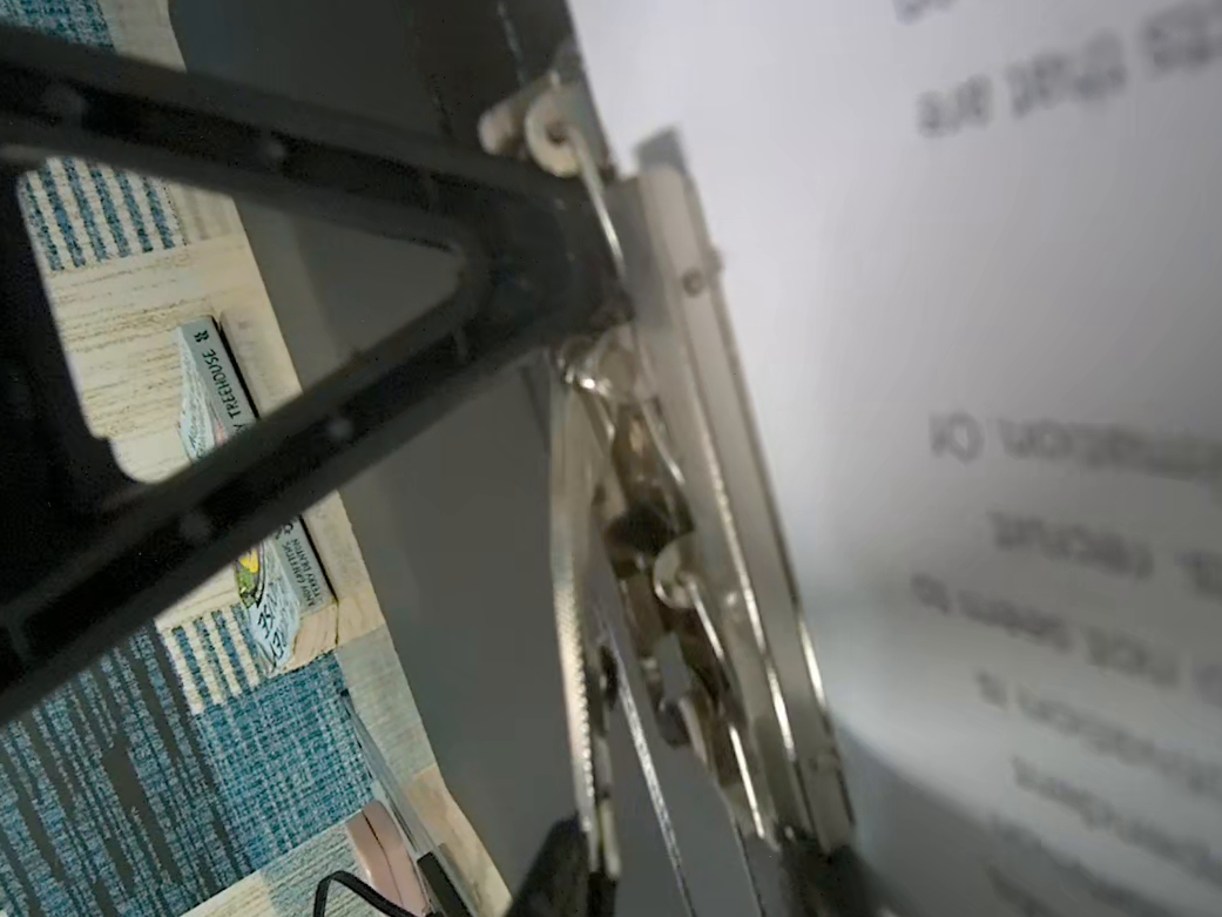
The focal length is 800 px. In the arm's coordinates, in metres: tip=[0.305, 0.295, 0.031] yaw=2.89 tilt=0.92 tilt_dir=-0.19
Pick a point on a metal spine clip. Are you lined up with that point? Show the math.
Metal spine clip: pixel (699, 457)
Spot straight below the gripper: (761, 812)
Gap right in the image ≈ -0.011 m
Gap up in the image ≈ 0.045 m
Image right, in the arm's axes = (cos(yaw), sin(yaw)) = (cos(2.89), sin(2.89)) = (-0.969, 0.249)
Image up, in the arm's axes = (-sin(yaw), cos(yaw)) = (-0.249, -0.969)
Move = gap right × image right + gap up × image up = -0.011 × (-0.969, 0.249) + 0.045 × (-0.249, -0.969) = (-0.001, -0.046) m
Target = tip + move = (0.305, 0.295) + (-0.001, -0.046) = (0.304, 0.249) m
Distance to move = √((-0.001)² + (-0.046)²) = 0.046 m
Lined up (within 0.02 m)? 0.046 ≥ 0.02, so no
